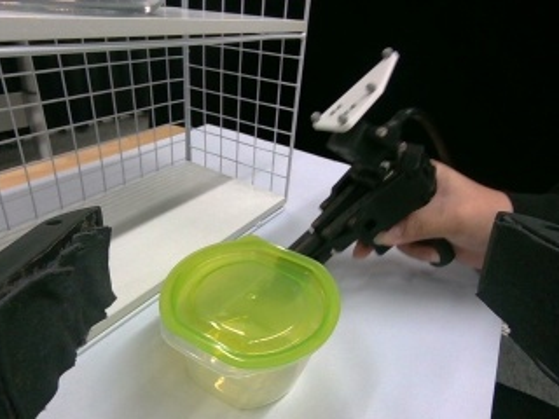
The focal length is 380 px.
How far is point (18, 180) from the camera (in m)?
0.456
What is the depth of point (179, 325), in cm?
20.0
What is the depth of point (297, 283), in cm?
24.6
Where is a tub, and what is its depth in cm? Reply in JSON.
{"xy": [250, 302], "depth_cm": 23.5}
